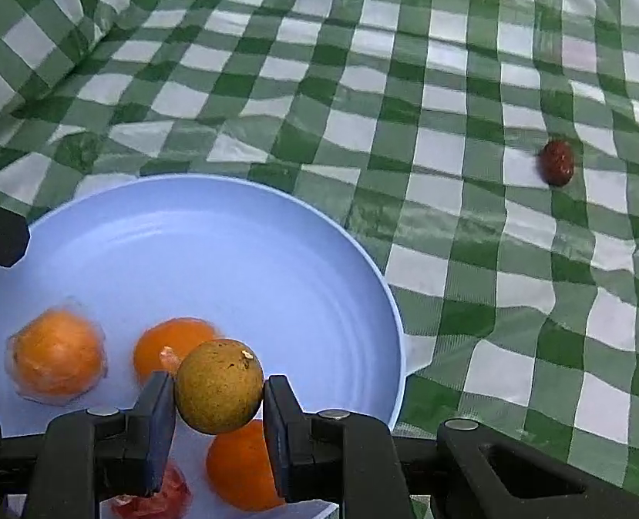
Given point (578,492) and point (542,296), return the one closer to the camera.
point (578,492)
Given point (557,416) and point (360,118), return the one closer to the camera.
point (557,416)
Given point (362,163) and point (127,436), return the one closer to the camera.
point (127,436)
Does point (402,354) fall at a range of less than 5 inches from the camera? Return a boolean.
False
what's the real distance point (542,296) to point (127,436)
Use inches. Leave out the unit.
10.2
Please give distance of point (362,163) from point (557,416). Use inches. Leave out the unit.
7.5
